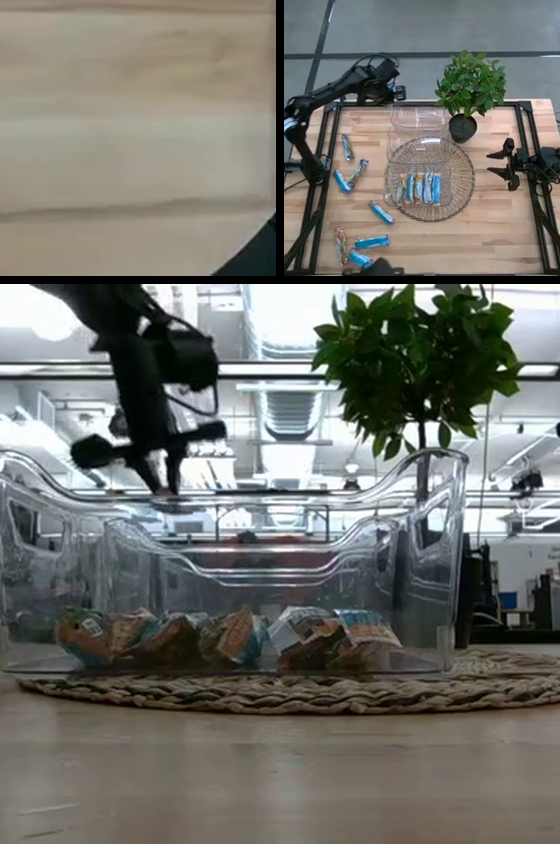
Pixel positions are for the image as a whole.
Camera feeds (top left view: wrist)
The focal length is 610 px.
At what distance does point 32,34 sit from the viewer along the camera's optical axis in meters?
0.277

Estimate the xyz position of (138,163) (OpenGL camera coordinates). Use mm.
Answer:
(2, -11, -281)

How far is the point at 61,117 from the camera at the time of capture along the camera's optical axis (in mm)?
281

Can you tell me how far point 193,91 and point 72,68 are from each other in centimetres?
5.1

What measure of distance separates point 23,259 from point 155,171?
65 mm

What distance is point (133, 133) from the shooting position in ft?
0.915

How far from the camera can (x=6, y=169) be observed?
286mm

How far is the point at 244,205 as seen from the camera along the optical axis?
0.279m

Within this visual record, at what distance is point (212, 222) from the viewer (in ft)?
0.925

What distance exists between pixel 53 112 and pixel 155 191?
55 mm

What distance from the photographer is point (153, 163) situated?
280 millimetres

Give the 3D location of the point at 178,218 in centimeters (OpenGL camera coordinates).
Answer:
(1.9, -3.5, -28.3)

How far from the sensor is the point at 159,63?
0.274 m

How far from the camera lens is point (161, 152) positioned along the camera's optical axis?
10.99 inches

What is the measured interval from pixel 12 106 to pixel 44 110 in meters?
0.013

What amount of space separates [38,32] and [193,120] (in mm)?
74

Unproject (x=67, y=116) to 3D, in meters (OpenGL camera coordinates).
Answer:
(-0.028, 0.010, -0.280)

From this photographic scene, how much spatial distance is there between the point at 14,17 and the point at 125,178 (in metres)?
0.082
